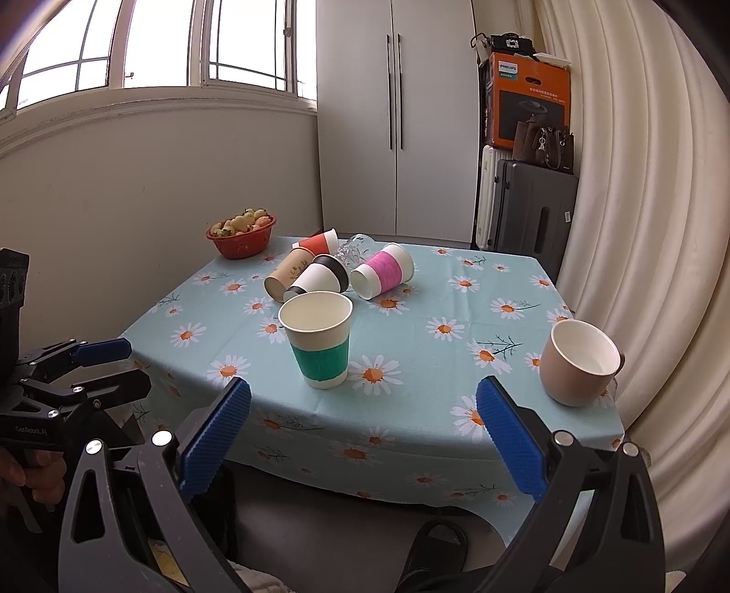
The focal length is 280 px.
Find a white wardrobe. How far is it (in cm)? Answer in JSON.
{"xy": [399, 124], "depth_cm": 140.4}
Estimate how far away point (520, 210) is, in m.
1.057
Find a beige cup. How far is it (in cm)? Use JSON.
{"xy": [581, 359], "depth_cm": 27.1}
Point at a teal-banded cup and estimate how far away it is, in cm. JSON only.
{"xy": [315, 319], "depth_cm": 30.0}
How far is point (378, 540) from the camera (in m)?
0.434
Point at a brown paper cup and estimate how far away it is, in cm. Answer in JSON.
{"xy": [300, 258], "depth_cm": 46.8}
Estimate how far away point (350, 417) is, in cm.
27.0
